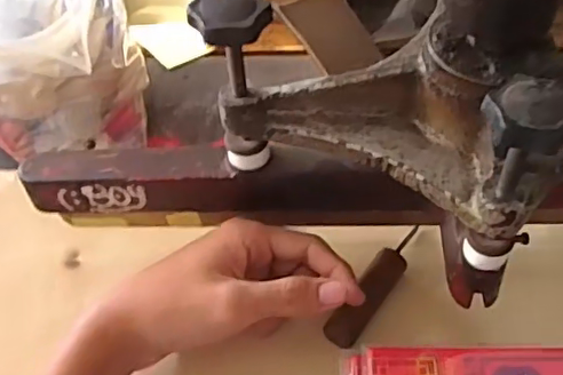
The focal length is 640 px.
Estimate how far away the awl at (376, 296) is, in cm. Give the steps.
Opposite edges: (415, 226), (333, 346)
Real size ~ 9.0 cm
Size in the image = sqrt((415 - 333)**2 + (346 - 226)**2) = 145 px
Depth = focal length * real size / size in the image = 640 * 9.0 / 145 = 39.7 cm
